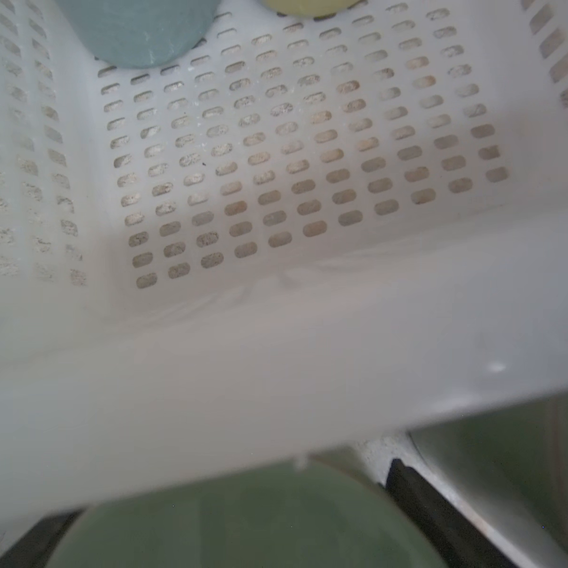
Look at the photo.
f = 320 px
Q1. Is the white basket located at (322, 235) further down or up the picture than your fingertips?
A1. Up

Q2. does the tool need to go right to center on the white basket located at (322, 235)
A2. Yes

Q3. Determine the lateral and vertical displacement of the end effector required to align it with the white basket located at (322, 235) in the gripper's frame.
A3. 2.7 cm right, 4.8 cm up

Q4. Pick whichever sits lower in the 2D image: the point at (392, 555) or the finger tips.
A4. The point at (392, 555)

